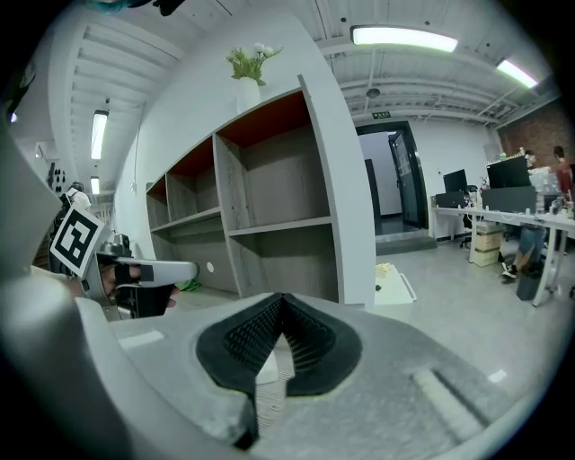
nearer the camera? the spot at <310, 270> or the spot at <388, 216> Should be the spot at <310, 270>.
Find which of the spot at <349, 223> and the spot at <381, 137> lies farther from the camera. The spot at <381, 137> is further.
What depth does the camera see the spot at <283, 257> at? The depth is 41.9 cm.
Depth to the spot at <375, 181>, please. About 322.2 cm.
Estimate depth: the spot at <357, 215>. About 32.4 cm.
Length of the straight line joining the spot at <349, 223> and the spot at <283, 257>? Somewhere around 22.0 cm.
